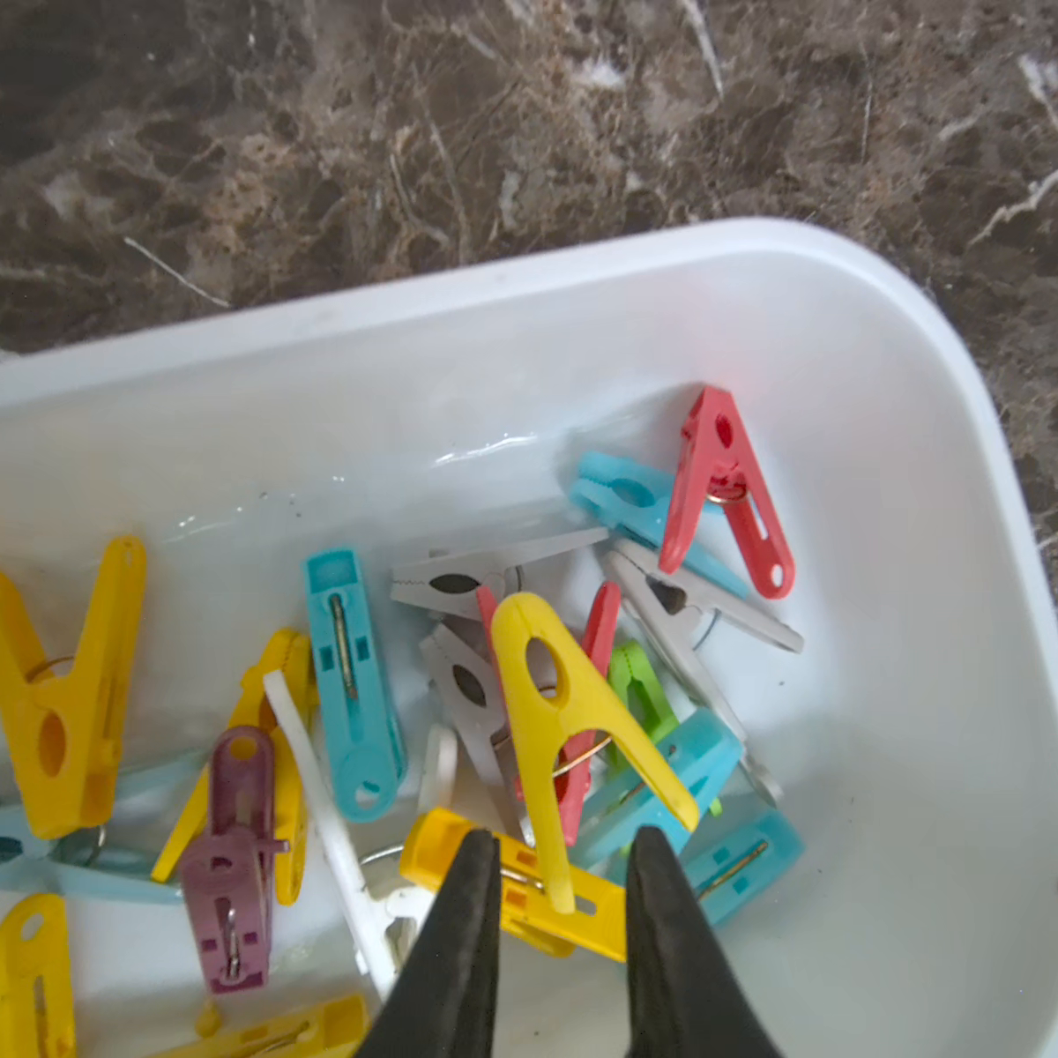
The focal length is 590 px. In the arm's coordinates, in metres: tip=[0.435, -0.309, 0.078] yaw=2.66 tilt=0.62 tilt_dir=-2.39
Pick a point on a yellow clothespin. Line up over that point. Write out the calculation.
Yellow clothespin: at (580, 725)
Going straight down, the gripper lands at: (532, 809)
Gap right in the picture ≈ 0.009 m
Gap up in the picture ≈ 0.016 m
Picture right, in the arm's axes = (cos(yaw), sin(yaw)) = (cos(2.66), sin(2.66)) = (-0.886, 0.463)
Picture up, in the arm's axes = (-sin(yaw), cos(yaw)) = (-0.463, -0.886)
Move = gap right * picture right + gap up * picture up = 0.009 * (-0.886, 0.463) + 0.016 * (-0.463, -0.886) = (-0.015, -0.010) m
Goal = tip + move = (0.435, -0.309) + (-0.015, -0.010) = (0.420, -0.319) m
Length of the move = sqrt((-0.015)^2 + (-0.010)^2) = 0.018 m
Lined up to begin with (within 0.02 m)? 0.018 < 0.02, so yes
